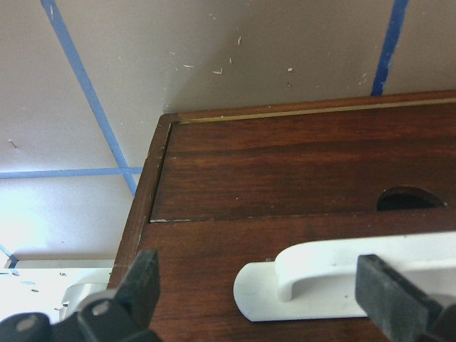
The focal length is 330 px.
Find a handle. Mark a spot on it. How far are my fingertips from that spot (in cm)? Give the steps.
Where the fingertips would meet: pixel (257, 251), depth ≈ 15.9 cm
Handle: pixel (342, 281), depth ≈ 15.7 cm
Ahead = object depth - fingertip depth = 15.7 - 15.9 = -0.2 cm
Right of the fingertips ≈ 4.0 cm
Down from the fingertips ≈ 1.4 cm
Total distance = √(ahead² + right² + down²) = √((-0.2)² + 4.0² + 1.4²) = 4.2 cm
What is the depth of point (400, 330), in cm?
8.8
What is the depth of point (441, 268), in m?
0.155
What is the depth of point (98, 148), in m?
0.328
